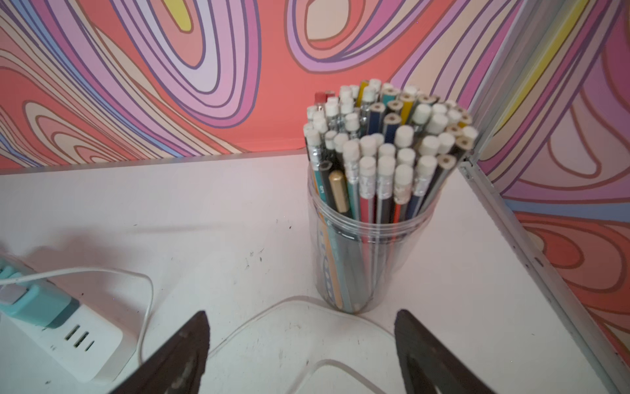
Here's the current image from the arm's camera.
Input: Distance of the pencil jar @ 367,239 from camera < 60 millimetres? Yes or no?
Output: no
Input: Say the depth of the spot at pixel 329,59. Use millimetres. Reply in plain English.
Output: Along the camera's viewing axis, the spot at pixel 329,59 is 329 millimetres out.
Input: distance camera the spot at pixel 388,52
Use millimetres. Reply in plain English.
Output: The estimated depth of the spot at pixel 388,52 from the camera is 323 millimetres.
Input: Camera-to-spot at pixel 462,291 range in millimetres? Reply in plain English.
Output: The depth of the spot at pixel 462,291 is 234 millimetres.
